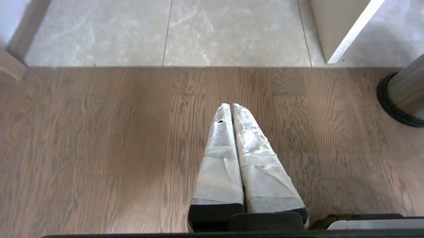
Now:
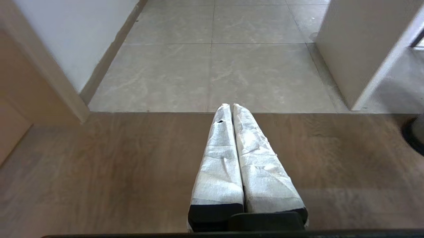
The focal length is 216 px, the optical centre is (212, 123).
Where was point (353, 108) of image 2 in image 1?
[330, 61]
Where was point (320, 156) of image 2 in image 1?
[282, 118]
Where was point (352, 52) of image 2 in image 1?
out of view
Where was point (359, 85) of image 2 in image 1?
[338, 34]
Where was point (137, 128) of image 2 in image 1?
[82, 86]
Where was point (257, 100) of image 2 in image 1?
[222, 50]
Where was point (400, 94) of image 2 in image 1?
[387, 43]
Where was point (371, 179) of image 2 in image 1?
[331, 143]
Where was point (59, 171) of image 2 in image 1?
out of view
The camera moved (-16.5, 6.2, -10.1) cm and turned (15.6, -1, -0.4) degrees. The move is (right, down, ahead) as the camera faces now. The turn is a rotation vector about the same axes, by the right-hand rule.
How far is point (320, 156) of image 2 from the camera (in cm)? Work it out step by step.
In image 1: (282, 118)
Lens distortion: small
Without the rotation = (282, 118) rotated by (-15.6, 1, 0.4) degrees = (288, 179)
Parallax in x = 288 - 320 = -32 px
Pixels from centre = 288 - 212 = 76 px
Depth = (focal length · move right - pixels from centre · move ahead) / parallax = (216 · (-16.5) - 76 · (-10.1)) / (-32) = (-3564 - (-767.6)) / (-32) = -2796.4 / (-32) = 87.4 cm
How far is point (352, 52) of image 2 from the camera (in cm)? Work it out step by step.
In image 1: out of view, so can't triangulate
Depth by eye ≈ 98.8 cm
